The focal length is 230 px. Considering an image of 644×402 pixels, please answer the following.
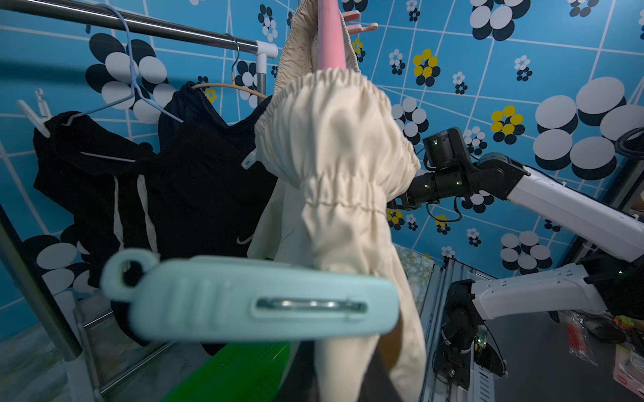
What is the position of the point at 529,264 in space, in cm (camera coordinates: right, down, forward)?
(61.6, 22.3, 70.7)

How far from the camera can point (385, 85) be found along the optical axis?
0.773m

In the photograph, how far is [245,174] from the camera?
380 millimetres

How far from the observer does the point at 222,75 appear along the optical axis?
67.9 centimetres

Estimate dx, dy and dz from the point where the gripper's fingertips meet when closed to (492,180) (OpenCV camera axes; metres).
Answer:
(0.271, -0.064, 0.289)

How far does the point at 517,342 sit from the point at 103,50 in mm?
1140

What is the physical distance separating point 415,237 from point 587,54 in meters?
0.655

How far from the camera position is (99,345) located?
1.512ft

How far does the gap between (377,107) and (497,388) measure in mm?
683

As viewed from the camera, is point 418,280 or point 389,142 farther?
point 418,280

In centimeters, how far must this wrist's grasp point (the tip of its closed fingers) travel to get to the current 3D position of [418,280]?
73.4

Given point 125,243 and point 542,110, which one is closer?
point 125,243

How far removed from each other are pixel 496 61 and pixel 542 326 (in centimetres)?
69.5

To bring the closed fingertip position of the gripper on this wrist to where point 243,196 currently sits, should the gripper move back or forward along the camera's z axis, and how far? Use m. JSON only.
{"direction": "forward", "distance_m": 0.285}

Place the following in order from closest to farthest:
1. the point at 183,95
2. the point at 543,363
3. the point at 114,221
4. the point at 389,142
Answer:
the point at 389,142 → the point at 114,221 → the point at 183,95 → the point at 543,363

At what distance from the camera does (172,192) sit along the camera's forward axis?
1.245 feet

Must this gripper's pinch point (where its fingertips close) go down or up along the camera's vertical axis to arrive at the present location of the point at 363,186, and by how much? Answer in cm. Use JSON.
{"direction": "up", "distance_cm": 5.1}

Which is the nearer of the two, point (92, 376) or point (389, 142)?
point (389, 142)

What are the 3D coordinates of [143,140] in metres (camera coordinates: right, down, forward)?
(-0.469, -0.112, 0.557)

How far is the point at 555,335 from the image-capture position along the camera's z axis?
0.606 meters

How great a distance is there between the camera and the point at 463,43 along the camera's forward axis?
0.625 m

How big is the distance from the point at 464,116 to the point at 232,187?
0.666 meters

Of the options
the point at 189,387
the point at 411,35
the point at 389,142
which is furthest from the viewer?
the point at 411,35

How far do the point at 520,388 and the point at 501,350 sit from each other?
73 mm

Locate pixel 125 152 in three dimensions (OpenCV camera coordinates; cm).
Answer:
(-35.7, -5.9, 38.6)

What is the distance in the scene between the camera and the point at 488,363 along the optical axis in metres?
0.516

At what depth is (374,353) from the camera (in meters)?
0.068
